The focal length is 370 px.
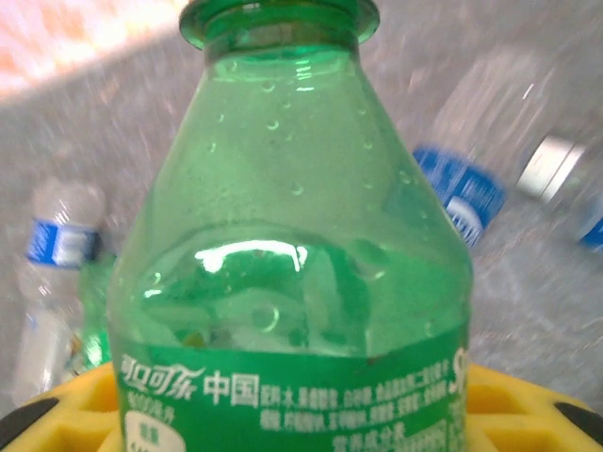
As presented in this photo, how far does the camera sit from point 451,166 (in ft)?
0.697

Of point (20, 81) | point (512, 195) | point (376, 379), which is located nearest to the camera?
point (376, 379)

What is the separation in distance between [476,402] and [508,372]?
0.200m

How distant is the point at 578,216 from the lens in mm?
208

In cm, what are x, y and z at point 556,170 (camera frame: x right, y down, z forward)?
(14.2, -2.9, 20.6)

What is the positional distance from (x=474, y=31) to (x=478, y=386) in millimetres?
299

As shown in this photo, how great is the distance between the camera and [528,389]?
68 mm

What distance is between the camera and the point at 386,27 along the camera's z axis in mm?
317

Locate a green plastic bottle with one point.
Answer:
(292, 264)

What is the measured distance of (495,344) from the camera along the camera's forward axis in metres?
0.241

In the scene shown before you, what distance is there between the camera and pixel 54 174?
0.467m

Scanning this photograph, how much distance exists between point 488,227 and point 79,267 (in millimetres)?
386

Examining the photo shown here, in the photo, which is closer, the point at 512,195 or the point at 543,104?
the point at 543,104

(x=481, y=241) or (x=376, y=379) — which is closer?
(x=376, y=379)

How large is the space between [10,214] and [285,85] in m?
0.575

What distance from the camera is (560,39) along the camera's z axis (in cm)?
26.0

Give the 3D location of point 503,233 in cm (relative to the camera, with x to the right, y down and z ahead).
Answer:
(13.6, 0.7, 25.1)

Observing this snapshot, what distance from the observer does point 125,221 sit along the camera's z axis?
0.399 meters
